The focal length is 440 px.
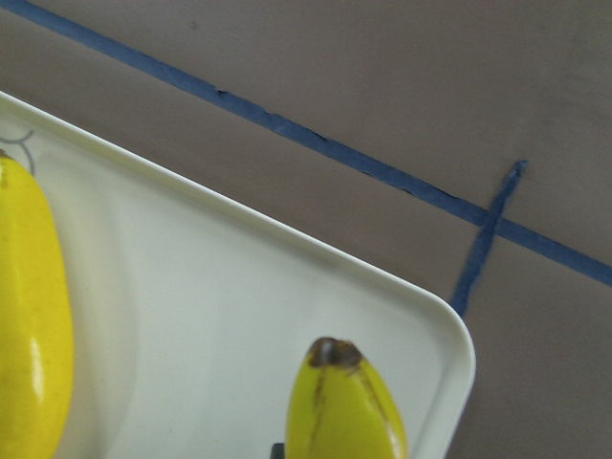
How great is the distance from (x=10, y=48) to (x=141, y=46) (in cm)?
7.8

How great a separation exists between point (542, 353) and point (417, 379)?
6.7cm

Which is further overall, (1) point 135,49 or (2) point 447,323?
(1) point 135,49

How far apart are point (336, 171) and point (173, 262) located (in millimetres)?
101

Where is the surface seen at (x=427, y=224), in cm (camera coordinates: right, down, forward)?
(6.5, -0.4, 23.9)

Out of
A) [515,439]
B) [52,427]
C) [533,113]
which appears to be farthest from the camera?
[533,113]

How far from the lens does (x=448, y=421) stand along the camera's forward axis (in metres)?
0.219

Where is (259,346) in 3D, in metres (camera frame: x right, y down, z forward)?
(-0.024, 0.060, 0.231)

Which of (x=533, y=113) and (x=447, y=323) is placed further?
(x=533, y=113)

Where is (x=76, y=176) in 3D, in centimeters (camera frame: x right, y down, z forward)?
(-12.7, -3.1, 24.6)

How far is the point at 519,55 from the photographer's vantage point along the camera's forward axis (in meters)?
0.249

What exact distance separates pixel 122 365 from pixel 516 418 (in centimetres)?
20.4

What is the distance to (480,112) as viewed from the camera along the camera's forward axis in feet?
0.807

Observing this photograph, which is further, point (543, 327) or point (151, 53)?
point (151, 53)

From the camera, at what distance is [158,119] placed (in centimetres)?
25.0

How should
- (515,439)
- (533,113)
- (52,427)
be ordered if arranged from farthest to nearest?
(533,113)
(515,439)
(52,427)

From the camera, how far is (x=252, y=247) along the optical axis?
0.238 meters

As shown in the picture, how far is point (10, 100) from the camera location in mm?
245

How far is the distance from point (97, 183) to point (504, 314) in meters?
0.230

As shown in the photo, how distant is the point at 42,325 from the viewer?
19.9 cm

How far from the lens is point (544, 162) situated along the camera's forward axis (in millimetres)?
241

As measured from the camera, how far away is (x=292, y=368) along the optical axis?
0.229m

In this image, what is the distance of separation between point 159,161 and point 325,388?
0.530ft
